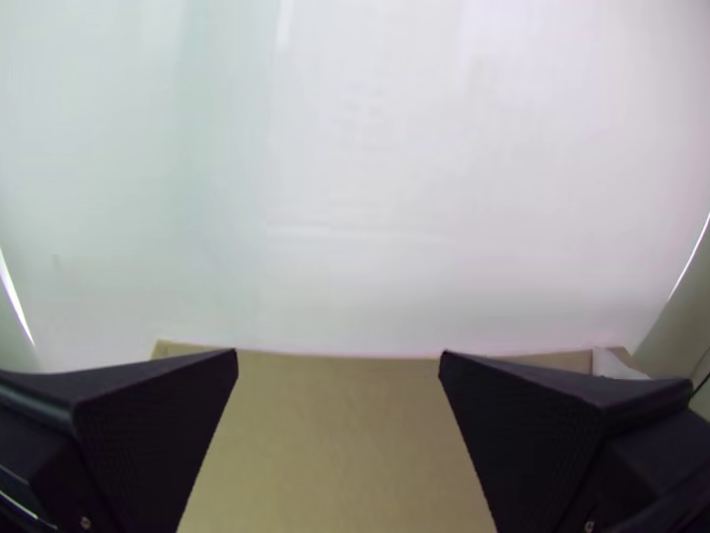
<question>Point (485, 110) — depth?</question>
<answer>Somewhere near 42.9 cm.</answer>
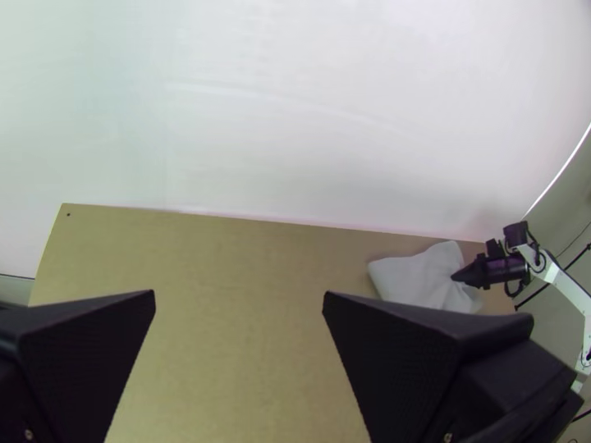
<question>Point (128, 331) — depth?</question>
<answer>Somewhere near 7.2 cm.</answer>
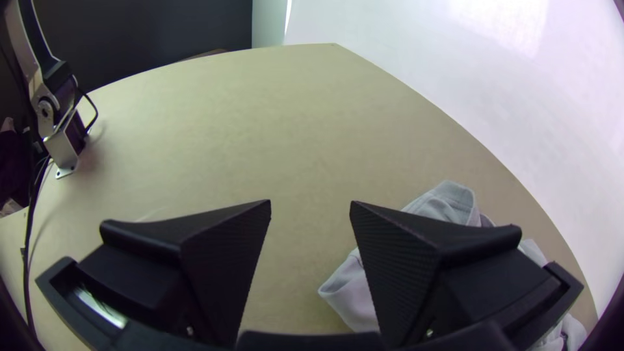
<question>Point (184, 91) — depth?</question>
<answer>Somewhere near 34.9 cm.</answer>
